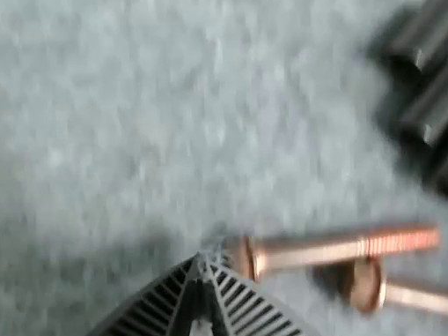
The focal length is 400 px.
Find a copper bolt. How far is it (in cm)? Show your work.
Position in the image: (256, 257)
Edge pixels: (234, 260), (437, 245)
Apparent size = √((437 - 234)² + (260 - 245)²) = 204 px
Physical size ≈ 7.0 cm
Distance = focal length · physical size / apparent size = 400 · 7.0 / 204 = 13.7 cm
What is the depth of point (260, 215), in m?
0.15
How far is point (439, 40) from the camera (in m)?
0.14
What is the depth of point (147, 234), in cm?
14.8
